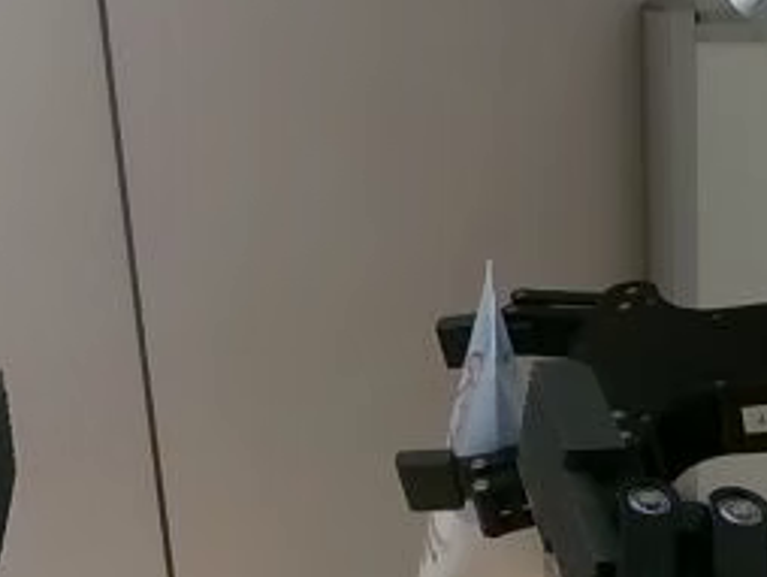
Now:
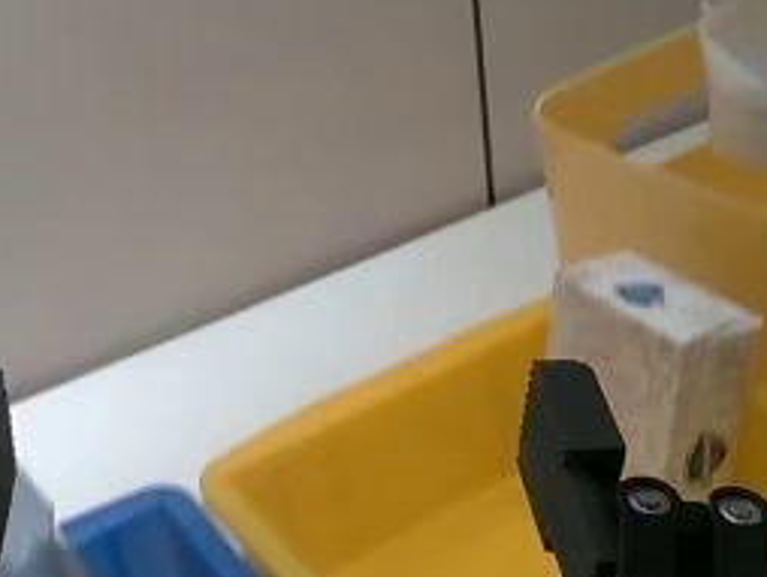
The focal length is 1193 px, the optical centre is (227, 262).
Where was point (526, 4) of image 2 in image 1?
[221, 557]
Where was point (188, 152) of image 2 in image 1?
out of view
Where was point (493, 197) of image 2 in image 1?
out of view
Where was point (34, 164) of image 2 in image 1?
out of view
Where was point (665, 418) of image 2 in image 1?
out of view
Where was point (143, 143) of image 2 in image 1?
out of view
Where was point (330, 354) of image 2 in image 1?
out of view
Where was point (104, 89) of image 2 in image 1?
out of view
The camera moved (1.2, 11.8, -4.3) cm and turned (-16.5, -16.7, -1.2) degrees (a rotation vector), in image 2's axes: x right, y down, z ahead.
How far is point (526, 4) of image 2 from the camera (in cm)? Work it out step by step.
In image 1: (221, 557)
Lens distortion: small
Without the rotation = (221, 557) rotated by (16.5, 16.7, 1.2) degrees = (573, 214)
Disparity in y = 214 - 4 = 210 px
Pixels from centre = 214 - 262 = -48 px
Depth = (focal length * move down - pixels from centre * move ahead) / disparity = (1193 * 11.8 - (-48) * (-4.3)) / 210 = (14077.4 - 206.4) / 210 = 13871 / 210 = 66.1 cm
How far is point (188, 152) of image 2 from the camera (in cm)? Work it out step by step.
In image 1: out of view, so can't triangulate
Estimated depth: about 59.0 cm
